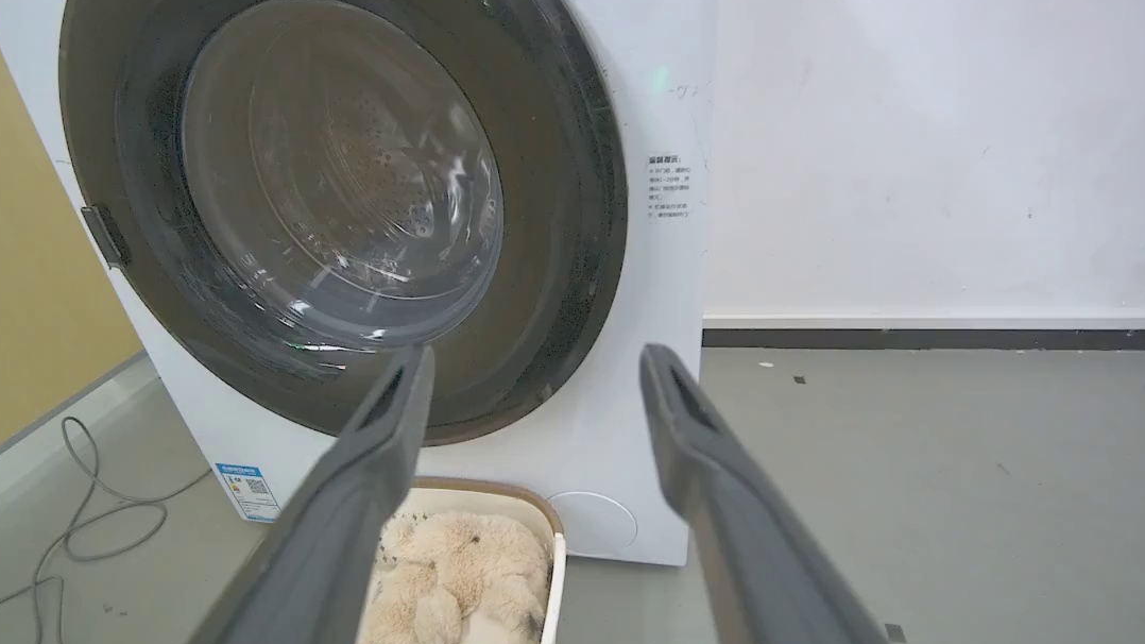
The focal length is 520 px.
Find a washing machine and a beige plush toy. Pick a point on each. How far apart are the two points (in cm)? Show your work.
Washing machine: pixel (379, 141), depth ≈ 47.1 cm
Beige plush toy: pixel (455, 614), depth ≈ 47.5 cm
Difference in the image plane ≈ 43.9 cm
Depth difference = 47.5 − 47.1 = 0.4 cm
Total distance = √(difference in the image plane² + depth difference²) = √(43.9² + 0.4²) = 43.9 cm
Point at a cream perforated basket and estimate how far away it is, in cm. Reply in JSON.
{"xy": [440, 495], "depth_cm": 59.7}
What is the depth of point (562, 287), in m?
0.415
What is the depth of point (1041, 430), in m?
0.745
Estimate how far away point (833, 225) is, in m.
0.844
